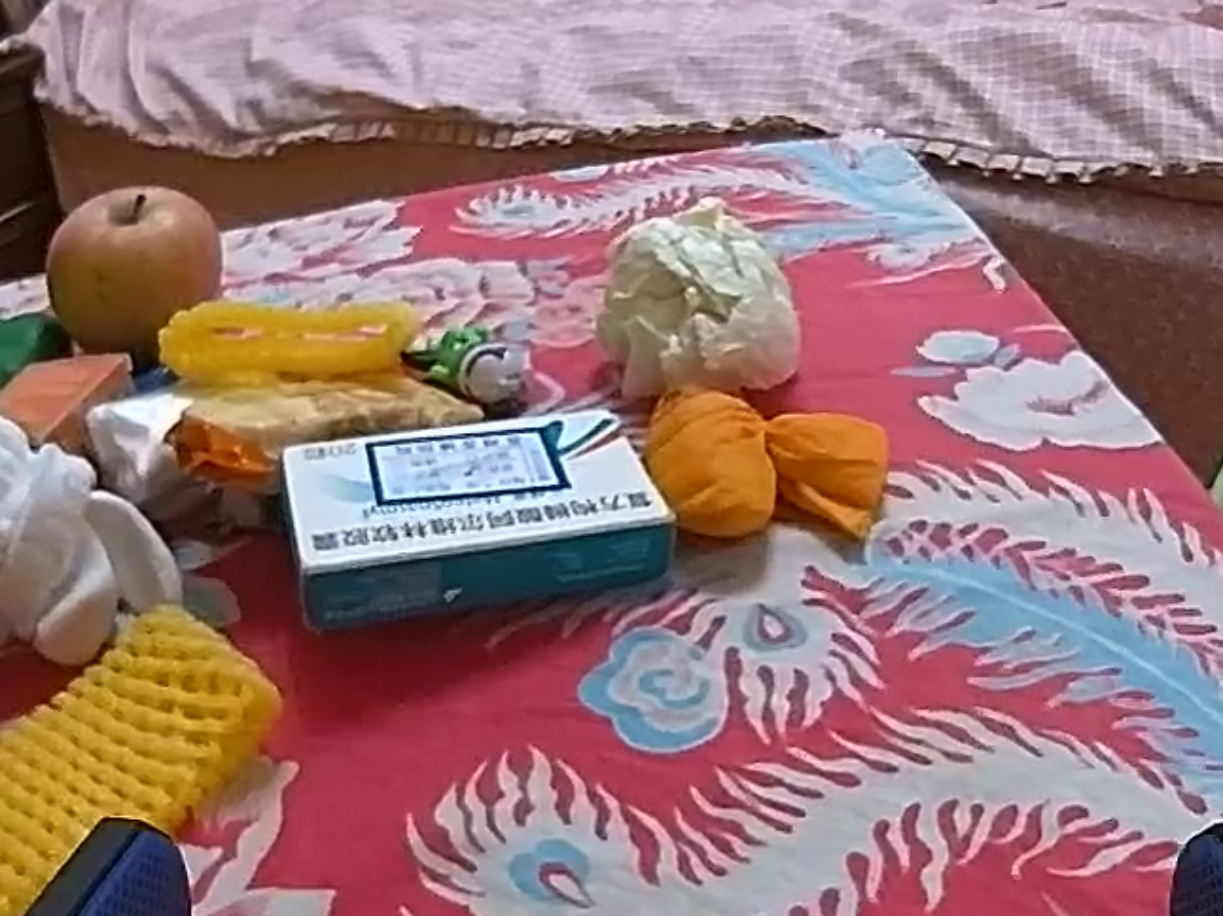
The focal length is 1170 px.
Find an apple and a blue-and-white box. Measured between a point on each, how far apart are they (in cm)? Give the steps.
Apple: pixel (131, 258), depth ≈ 39.7 cm
Blue-and-white box: pixel (521, 506), depth ≈ 27.9 cm
Gap across the image ≈ 19.1 cm
Depth gap = 39.7 − 27.9 = 11.8 cm
Distance = √(gap across the image² + depth gap²) = √(19.1² + 11.8²) = 22.5 cm
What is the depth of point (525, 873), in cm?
22.1
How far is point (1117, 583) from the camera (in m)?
0.269
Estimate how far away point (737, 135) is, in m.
0.870
